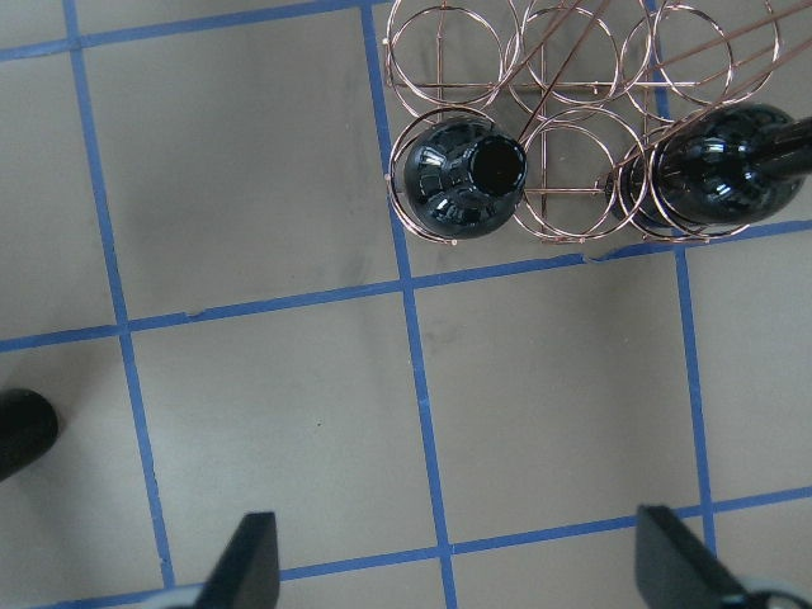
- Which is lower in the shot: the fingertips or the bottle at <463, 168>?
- the fingertips
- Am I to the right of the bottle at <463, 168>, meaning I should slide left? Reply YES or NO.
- NO
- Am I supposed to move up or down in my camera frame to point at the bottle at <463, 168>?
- up
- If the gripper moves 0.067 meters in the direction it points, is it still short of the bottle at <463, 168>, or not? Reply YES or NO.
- YES
